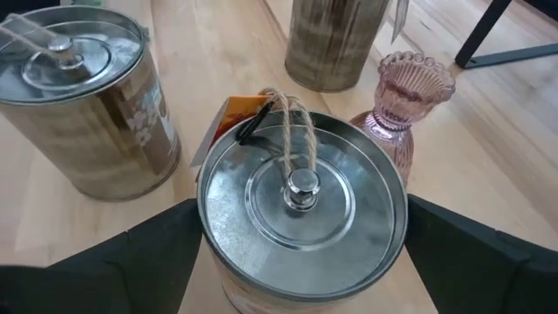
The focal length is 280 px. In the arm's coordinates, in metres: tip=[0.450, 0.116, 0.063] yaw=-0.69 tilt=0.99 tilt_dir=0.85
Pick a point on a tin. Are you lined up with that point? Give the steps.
Tin: at (302, 205)
Going straight down, the gripper lands at: (304, 206)
Gap right in the image ≈ -0.002 m
Gap up in the image ≈ -0.004 m
Image right, in the arm's axes = (cos(yaw), sin(yaw)) = (cos(-0.69), sin(-0.69)) = (0.771, -0.637)
Image up, in the arm's axes = (-sin(yaw), cos(yaw)) = (0.637, 0.771)
Move = gap right × image right + gap up × image up = -0.002 × (0.771, -0.637) + (-0.004) × (0.637, 0.771) = (-0.004, -0.002) m
Target = tip + move = (0.450, 0.116) + (-0.004, -0.002) = (0.446, 0.114) m
Length of the move = √((-0.004)² + (-0.002)²) = 0.004 m
Lined up (within 0.02 m)? 0.004 < 0.02, so yes
